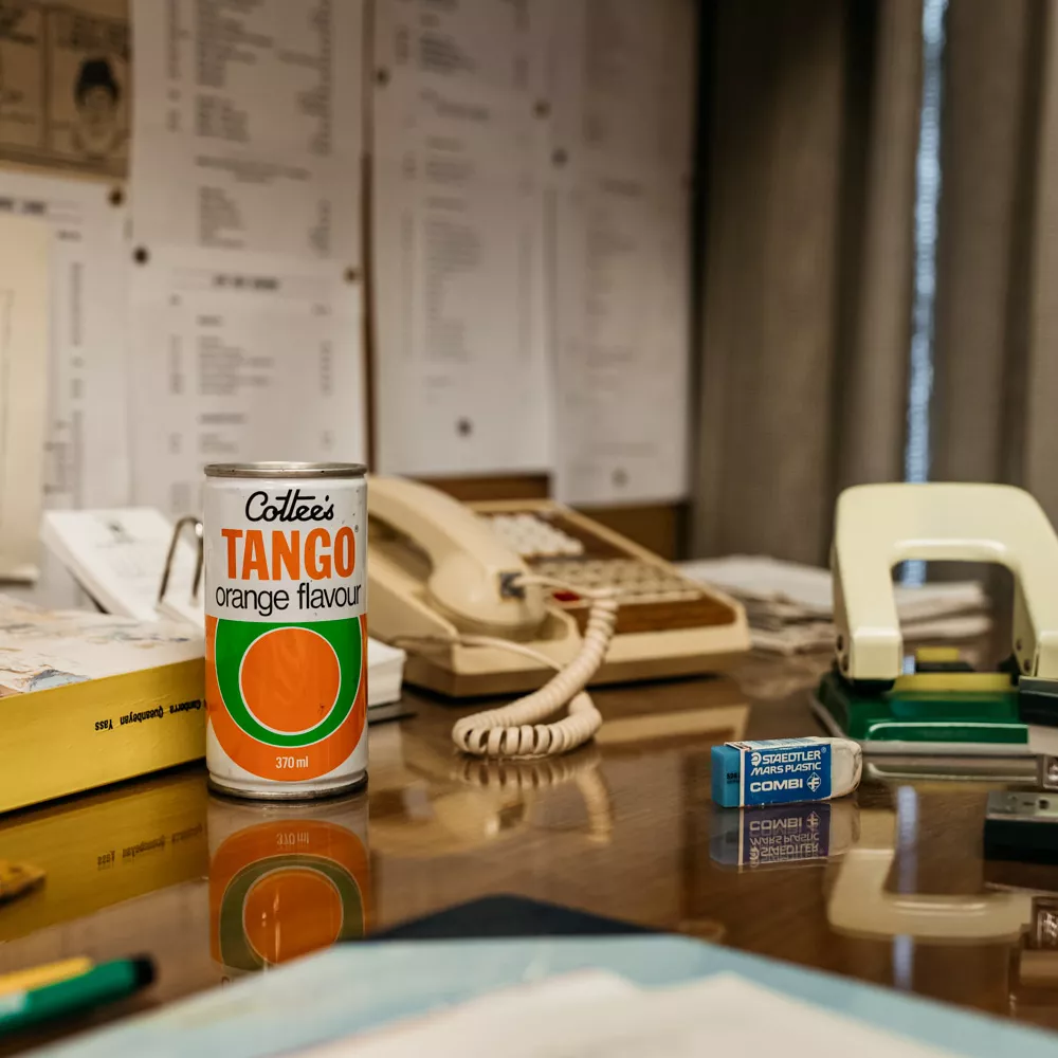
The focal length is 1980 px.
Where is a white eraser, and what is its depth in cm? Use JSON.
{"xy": [785, 770], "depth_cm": 82.8}
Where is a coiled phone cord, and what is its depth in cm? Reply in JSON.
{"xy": [549, 698], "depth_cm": 93.9}
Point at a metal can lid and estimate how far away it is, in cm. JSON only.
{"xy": [286, 469], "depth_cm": 79.5}
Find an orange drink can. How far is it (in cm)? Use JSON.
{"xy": [286, 627], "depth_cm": 79.3}
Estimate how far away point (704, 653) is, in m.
1.075
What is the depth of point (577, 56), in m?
1.509
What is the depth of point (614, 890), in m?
0.726
